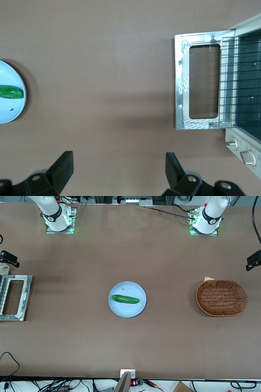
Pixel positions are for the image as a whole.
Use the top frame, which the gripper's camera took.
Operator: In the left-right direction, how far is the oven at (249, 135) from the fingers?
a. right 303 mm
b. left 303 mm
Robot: a
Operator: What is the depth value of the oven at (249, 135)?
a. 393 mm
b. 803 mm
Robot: a
